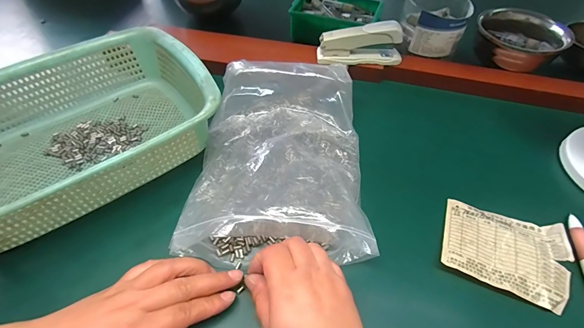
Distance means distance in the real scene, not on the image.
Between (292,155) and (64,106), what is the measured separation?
31.7cm

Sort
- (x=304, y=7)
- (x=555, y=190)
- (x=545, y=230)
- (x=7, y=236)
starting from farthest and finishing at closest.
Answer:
(x=304, y=7) > (x=555, y=190) > (x=545, y=230) > (x=7, y=236)

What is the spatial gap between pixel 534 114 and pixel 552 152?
65mm

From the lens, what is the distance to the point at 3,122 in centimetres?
39.2

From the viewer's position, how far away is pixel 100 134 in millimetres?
408

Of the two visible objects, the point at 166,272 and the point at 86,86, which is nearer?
the point at 166,272

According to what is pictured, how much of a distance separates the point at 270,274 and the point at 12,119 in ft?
1.285

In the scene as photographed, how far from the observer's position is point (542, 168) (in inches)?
15.83

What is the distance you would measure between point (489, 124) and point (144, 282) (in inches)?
18.65

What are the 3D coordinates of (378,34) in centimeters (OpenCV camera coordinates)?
(12.4, -18.5, 45.2)

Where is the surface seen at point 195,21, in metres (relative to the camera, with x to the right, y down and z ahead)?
(-0.195, -0.289, 0.642)

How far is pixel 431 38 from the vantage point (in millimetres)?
476

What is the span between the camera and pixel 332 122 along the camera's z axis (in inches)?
16.21

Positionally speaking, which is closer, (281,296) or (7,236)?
(281,296)

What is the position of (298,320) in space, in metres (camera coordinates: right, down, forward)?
(0.005, 0.109, 0.220)

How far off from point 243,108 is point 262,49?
16.3 centimetres

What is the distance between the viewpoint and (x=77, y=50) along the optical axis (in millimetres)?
403

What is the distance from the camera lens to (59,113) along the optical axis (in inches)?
16.59

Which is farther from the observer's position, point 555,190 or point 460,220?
point 555,190

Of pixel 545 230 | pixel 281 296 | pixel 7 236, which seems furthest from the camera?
pixel 545 230

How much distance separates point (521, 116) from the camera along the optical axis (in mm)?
445

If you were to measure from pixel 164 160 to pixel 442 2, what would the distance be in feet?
1.608

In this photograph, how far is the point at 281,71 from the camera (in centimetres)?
38.6
